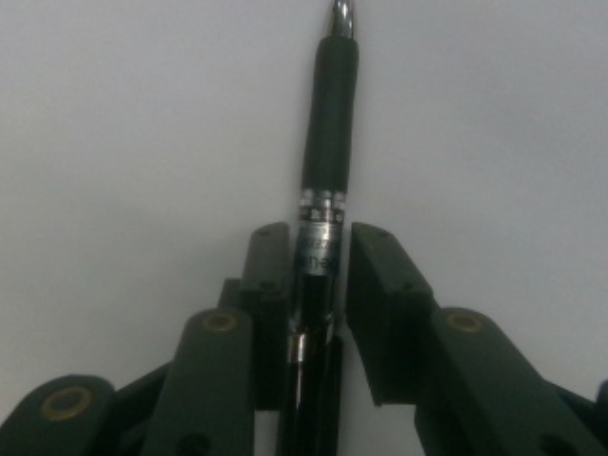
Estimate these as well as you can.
nearer the camera, the point at (227, 111) or the point at (291, 299): the point at (291, 299)
the point at (101, 46) → the black pen near (327, 160) length: 74 mm
the point at (227, 111)–the point at (71, 244) distance: 56 mm
the point at (384, 145) ↔ the point at (413, 29) distance: 33 mm
range to the point at (322, 154): 89 mm
foreground pick, the black pen near (327, 160) vs the point at (71, 244): the black pen near (327, 160)
camera range to the point at (384, 145): 115 mm
the point at (101, 46) z-depth: 111 mm
